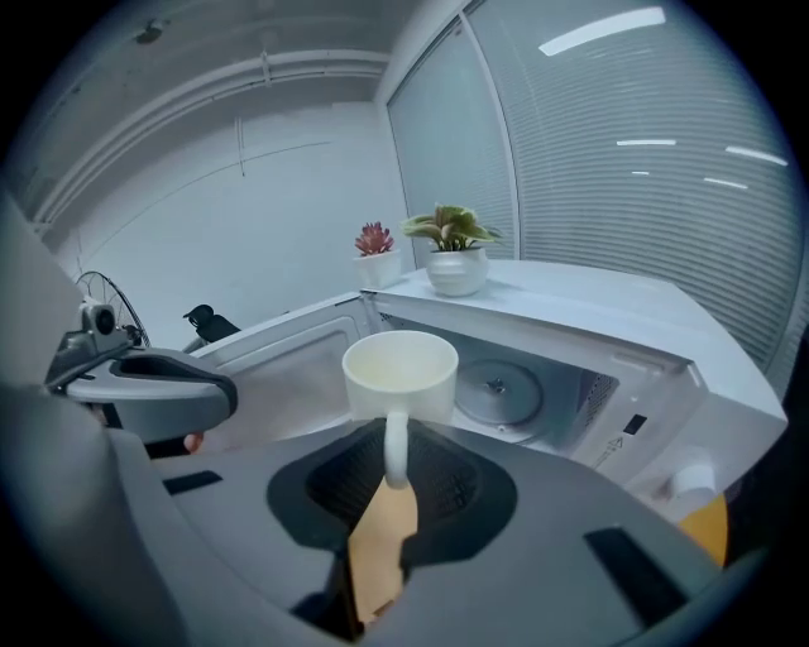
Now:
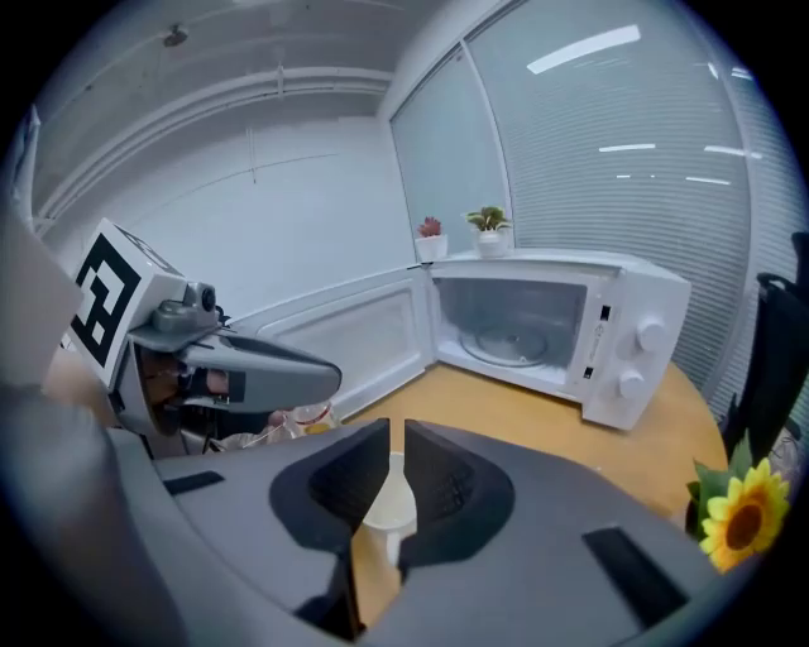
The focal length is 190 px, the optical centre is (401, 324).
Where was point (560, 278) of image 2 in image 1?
[573, 356]
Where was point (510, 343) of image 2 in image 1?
[492, 395]
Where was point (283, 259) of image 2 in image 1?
[273, 257]
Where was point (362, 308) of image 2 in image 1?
[275, 363]
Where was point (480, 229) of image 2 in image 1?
[438, 248]
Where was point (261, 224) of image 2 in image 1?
[249, 221]
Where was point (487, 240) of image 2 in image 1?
[446, 270]
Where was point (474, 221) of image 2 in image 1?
[427, 234]
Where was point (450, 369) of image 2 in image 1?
hidden
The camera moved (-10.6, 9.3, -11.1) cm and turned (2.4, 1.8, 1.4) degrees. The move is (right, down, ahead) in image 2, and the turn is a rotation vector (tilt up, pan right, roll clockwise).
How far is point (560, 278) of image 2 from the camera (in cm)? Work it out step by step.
In image 1: (573, 356)
Lens distortion: too large to triangulate
Estimated depth ≈ 22.9 cm
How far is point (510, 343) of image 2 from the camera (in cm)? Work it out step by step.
In image 1: (492, 395)
Lens distortion: too large to triangulate
Estimated depth ≈ 43.0 cm
